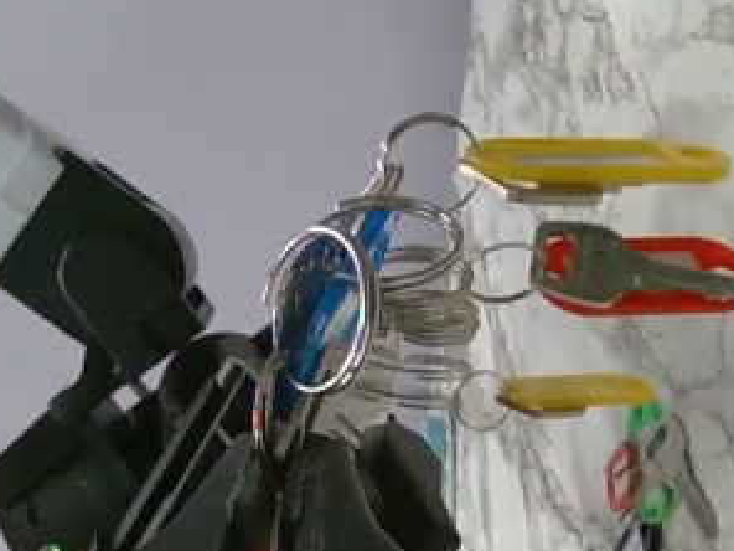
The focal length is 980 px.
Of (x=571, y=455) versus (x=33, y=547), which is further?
(x=571, y=455)

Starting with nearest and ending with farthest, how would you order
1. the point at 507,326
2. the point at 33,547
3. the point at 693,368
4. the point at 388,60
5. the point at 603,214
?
the point at 693,368
the point at 33,547
the point at 603,214
the point at 507,326
the point at 388,60

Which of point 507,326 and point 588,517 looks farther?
point 507,326

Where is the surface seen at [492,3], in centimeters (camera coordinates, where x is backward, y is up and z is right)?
(-65.7, 17.8, 8.2)

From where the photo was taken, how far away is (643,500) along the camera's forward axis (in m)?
0.37

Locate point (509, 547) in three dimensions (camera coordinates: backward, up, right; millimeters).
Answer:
(-544, -154, 80)

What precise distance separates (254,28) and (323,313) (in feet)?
2.09

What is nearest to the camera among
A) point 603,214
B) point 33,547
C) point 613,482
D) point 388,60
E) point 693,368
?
point 693,368

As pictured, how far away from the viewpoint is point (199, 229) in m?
0.80

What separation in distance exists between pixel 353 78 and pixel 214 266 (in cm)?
19.4

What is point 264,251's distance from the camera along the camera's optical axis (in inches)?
32.16

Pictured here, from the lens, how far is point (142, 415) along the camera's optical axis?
0.39m

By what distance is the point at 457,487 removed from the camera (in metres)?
0.68

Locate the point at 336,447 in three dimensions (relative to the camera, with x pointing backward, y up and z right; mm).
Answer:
(-137, -25, -4)

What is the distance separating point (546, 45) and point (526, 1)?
56 mm

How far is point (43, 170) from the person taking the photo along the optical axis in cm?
36.2

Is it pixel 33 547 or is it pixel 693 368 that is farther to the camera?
pixel 33 547

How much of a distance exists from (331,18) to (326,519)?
677 millimetres

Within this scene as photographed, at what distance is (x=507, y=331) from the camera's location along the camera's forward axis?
1.895ft

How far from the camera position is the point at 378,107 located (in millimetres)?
775

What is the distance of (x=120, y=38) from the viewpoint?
73.8 cm

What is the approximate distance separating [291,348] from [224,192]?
0.67 meters

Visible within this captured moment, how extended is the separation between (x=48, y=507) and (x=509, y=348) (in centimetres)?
29.2
